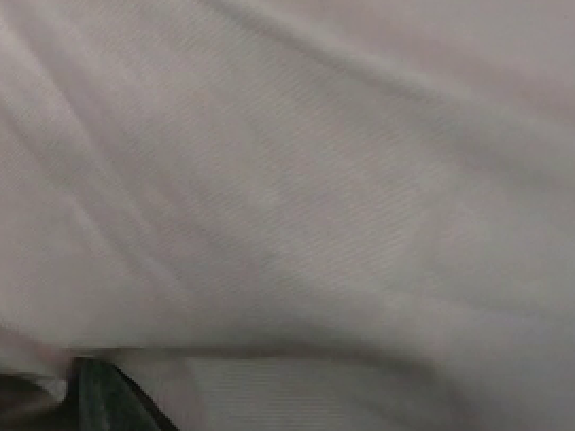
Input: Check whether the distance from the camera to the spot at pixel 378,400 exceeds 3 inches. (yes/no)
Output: yes
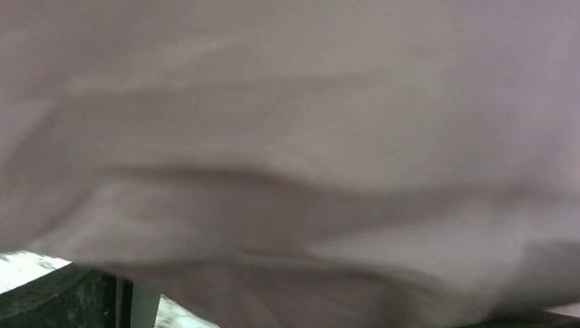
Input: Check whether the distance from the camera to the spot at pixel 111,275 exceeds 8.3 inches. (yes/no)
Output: no
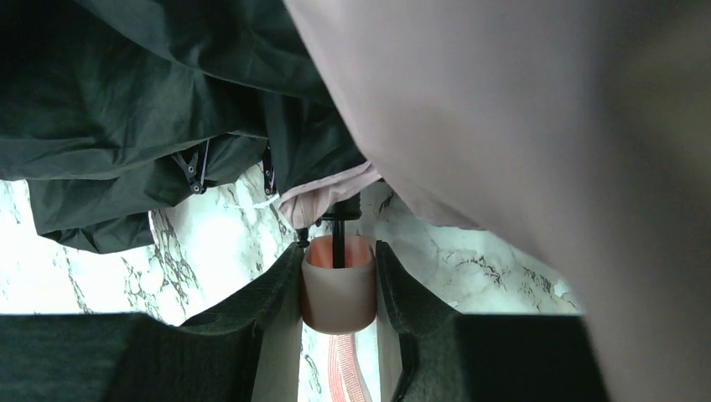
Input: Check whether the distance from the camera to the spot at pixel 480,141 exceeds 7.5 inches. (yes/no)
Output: no
